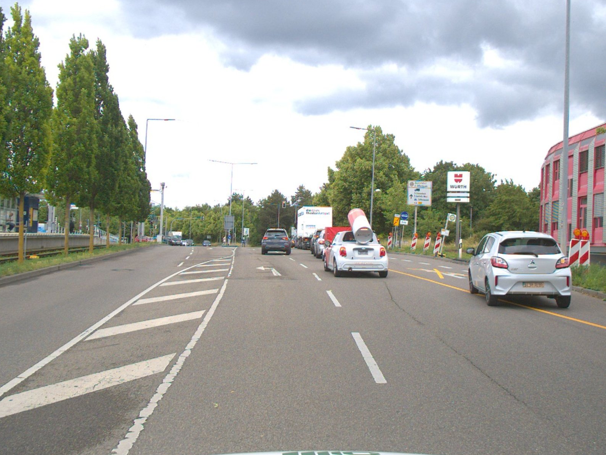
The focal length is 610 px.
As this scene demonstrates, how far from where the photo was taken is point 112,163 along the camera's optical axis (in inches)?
1256

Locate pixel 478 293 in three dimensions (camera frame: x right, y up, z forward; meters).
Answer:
(4.24, -1.53, 14.89)

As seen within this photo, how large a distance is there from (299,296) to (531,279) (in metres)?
4.82

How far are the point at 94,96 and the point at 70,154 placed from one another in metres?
2.66

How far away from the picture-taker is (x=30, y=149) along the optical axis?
2173cm

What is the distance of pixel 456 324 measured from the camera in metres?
9.91

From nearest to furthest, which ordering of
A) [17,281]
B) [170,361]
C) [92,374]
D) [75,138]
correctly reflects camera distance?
[92,374]
[170,361]
[17,281]
[75,138]

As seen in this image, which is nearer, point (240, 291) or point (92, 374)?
point (92, 374)

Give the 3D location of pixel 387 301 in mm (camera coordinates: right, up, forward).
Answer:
(1768, -1465, 12796)

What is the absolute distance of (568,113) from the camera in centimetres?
1946

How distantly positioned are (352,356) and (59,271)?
47.1 ft

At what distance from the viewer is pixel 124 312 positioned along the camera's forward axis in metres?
10.5

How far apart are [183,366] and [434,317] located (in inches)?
213

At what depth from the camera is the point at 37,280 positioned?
15.6 metres

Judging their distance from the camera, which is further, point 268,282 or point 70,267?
point 70,267

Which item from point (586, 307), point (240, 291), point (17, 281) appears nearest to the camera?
point (586, 307)

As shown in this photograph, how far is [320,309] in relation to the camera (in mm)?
11265

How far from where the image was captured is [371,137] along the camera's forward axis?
216 feet

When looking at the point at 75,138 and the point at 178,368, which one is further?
the point at 75,138

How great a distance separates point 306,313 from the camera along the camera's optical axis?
10.9 meters

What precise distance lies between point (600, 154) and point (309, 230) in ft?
80.7

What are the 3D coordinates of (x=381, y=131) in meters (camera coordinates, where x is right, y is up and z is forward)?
(8.34, 9.74, 65.40)

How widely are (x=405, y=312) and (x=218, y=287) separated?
542 cm
